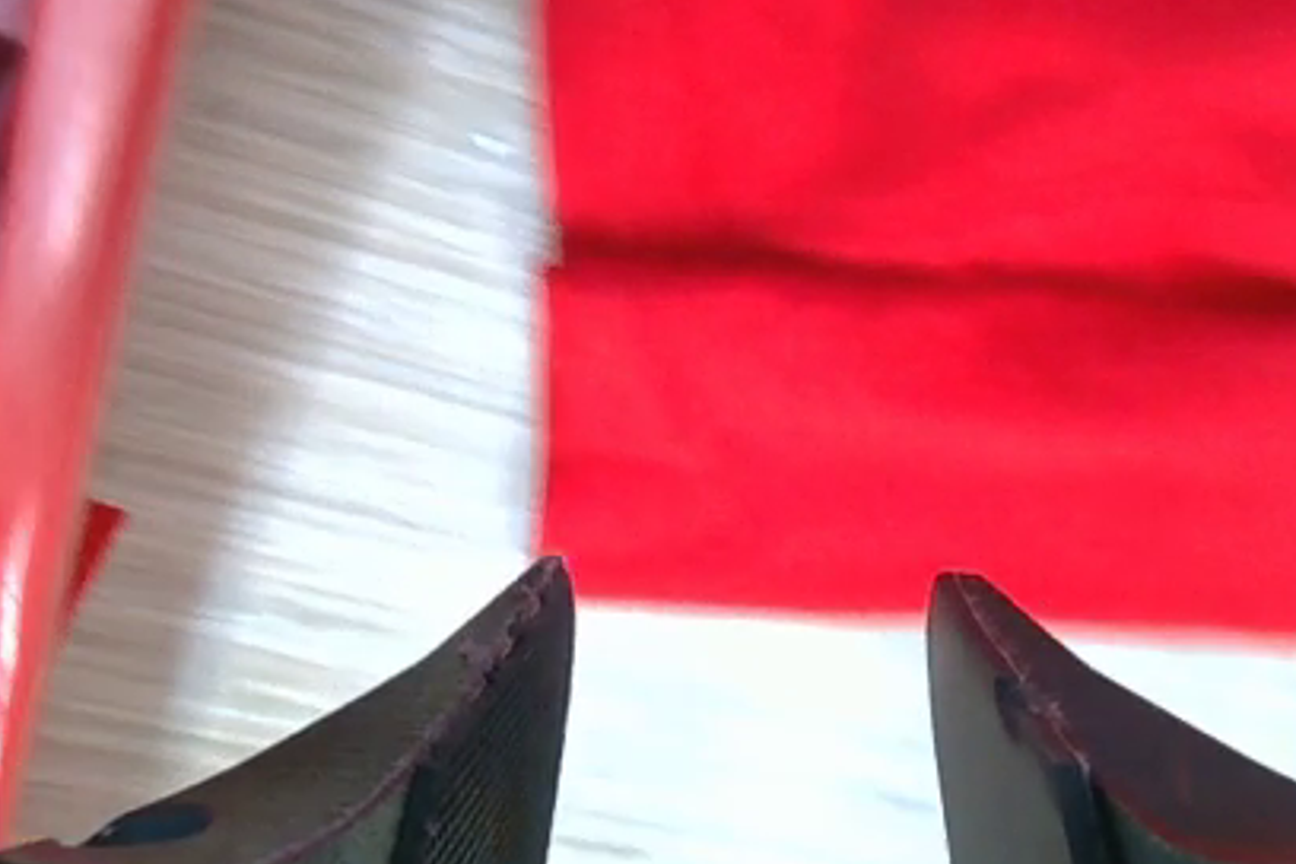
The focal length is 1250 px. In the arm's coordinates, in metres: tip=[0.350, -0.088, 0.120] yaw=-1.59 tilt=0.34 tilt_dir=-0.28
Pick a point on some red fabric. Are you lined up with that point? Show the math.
Red fabric: at (1176, 135)
Going straight down, the gripper lands at: (714, 245)
Gap right in the image ≈ 0.086 m
Gap up in the image ≈ 0.022 m
Image right, in the arm's axes = (cos(yaw), sin(yaw)) = (cos(-1.59), sin(-1.59)) = (-0.019, -1.000)
Image up, in the arm's axes = (-sin(yaw), cos(yaw)) = (1.000, -0.019)
Move = gap right * image right + gap up * image up = 0.086 * (-0.019, -1.000) + 0.022 * (1.000, -0.019) = (0.020, -0.086) m
Target = tip + move = (0.350, -0.088) + (0.020, -0.086) = (0.370, -0.174) m
Length of the move = sqrt(0.020^2 + (-0.086)^2) = 0.088 m
Lined up (within 0.02 m)? 0.088 >= 0.02, so no
